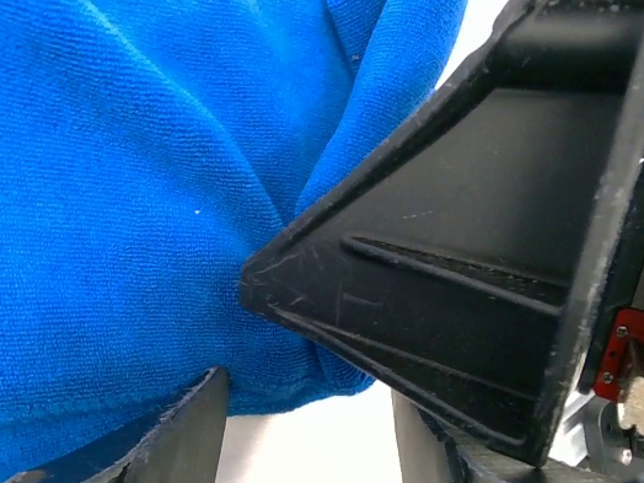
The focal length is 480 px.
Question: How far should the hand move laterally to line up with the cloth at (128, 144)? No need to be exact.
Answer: left: 4 centimeters

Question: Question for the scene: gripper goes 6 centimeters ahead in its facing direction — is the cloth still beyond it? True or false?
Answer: false

